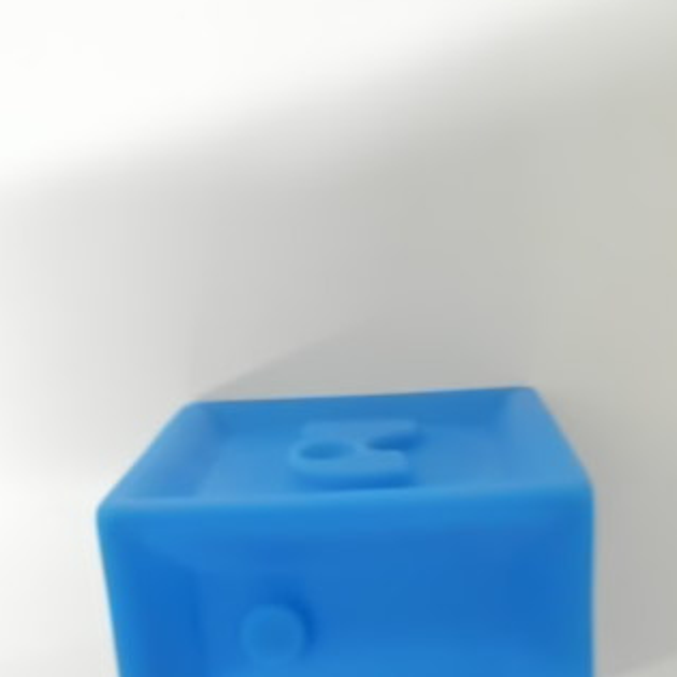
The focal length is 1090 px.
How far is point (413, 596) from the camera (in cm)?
11.5
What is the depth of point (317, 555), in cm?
11.4
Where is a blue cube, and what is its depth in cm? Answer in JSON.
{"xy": [353, 577], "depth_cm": 11.5}
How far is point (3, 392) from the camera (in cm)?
16.1
